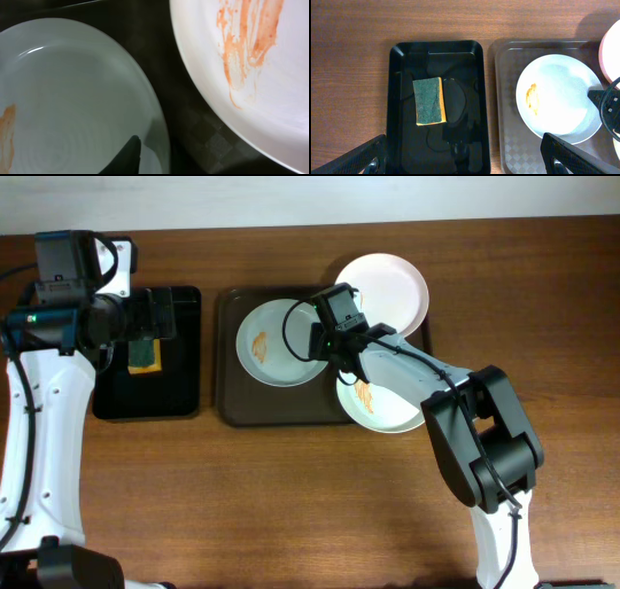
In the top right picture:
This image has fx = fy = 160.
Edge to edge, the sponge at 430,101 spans 5.4 cm.
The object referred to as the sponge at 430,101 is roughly 9.0 cm long.
